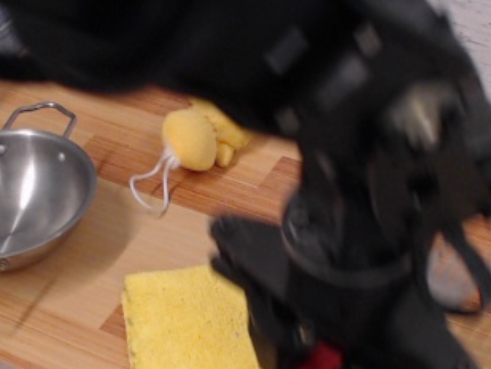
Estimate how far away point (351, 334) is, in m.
0.297
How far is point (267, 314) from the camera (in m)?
0.322
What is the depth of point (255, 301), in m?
0.324
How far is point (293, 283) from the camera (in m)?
0.298
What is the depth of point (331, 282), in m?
0.264
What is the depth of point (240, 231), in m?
0.321
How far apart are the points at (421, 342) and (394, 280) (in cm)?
2.3
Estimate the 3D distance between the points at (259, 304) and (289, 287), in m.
0.024
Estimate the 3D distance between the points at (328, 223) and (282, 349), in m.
0.091
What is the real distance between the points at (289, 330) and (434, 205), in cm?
10.2
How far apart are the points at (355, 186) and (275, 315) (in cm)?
9.9
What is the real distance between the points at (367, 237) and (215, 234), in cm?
8.1
